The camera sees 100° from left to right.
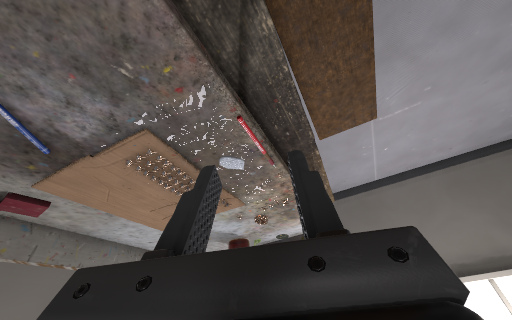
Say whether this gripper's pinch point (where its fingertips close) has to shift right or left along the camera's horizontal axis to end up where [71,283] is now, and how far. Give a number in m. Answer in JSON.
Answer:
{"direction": "left", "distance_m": 0.058}

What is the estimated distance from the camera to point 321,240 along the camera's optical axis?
6.4 centimetres

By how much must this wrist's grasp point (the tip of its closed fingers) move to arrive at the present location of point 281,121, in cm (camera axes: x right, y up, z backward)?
(4.2, 6.7, -18.2)

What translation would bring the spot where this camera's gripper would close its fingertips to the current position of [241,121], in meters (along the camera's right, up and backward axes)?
(-0.016, 0.056, -0.117)

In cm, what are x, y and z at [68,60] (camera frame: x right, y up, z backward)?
(-17.3, 9.2, -19.8)

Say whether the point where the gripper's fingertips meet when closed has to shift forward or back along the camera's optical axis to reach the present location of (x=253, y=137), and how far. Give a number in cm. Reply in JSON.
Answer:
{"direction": "forward", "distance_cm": 14.3}

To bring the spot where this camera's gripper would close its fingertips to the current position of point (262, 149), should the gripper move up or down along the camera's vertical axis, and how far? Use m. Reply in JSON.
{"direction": "up", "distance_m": 0.023}

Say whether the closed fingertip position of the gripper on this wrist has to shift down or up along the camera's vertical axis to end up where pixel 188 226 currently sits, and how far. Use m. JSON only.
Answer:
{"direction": "down", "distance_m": 0.024}

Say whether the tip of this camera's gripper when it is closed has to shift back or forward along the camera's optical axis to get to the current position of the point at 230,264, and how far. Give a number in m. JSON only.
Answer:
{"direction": "back", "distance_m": 0.091}

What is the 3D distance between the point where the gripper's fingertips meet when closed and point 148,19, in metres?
0.154

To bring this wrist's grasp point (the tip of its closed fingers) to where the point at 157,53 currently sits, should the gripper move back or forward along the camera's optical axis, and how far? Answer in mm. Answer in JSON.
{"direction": "forward", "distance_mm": 47}

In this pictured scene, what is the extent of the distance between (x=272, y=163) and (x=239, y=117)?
113 mm

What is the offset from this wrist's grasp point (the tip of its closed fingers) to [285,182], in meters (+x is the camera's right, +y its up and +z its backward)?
(0.059, -0.037, -0.263)

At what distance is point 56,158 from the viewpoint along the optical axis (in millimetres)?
296

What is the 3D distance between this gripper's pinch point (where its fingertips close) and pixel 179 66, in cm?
13.8

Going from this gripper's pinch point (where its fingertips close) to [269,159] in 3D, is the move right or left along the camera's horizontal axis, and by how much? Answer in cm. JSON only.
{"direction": "right", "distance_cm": 2.3}

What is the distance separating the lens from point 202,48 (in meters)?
0.211

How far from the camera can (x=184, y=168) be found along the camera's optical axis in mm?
341
